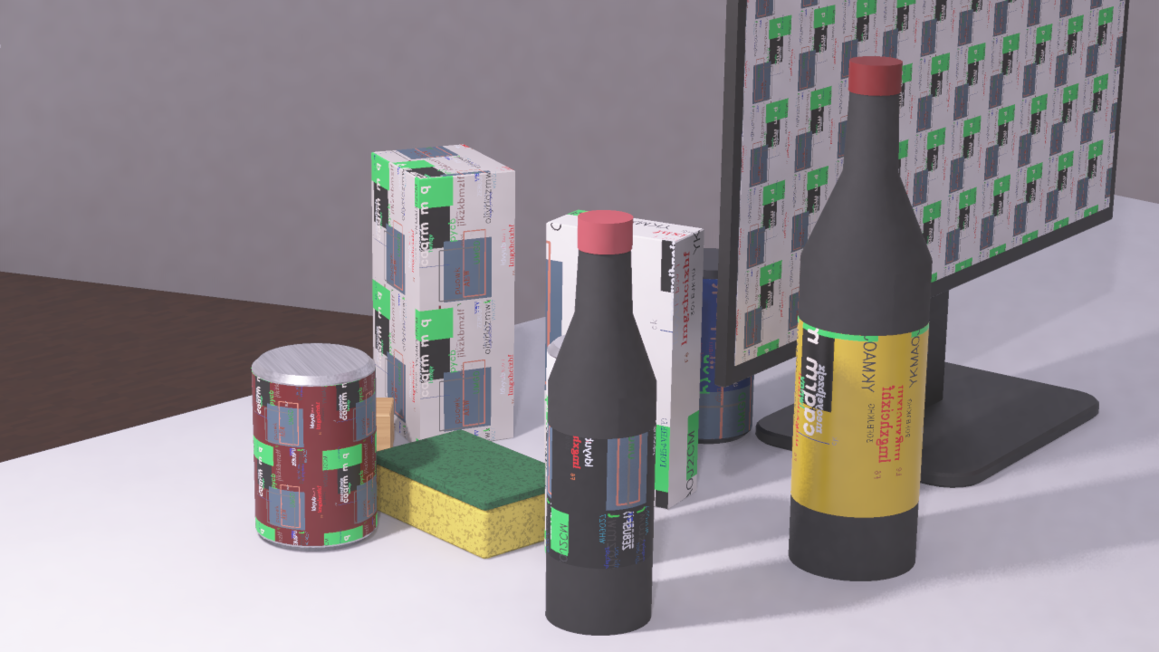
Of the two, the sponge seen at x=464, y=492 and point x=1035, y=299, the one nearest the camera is the sponge seen at x=464, y=492.
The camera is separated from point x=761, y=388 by 1.80 meters.
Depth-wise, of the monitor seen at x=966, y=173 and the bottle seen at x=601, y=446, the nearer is the bottle.
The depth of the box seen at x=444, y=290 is 1.64 meters.
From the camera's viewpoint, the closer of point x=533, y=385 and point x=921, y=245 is point x=921, y=245.
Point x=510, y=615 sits 1.40 meters from the camera.
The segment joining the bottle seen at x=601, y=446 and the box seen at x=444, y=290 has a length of 0.32 meters.
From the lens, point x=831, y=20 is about 1.51 meters away.
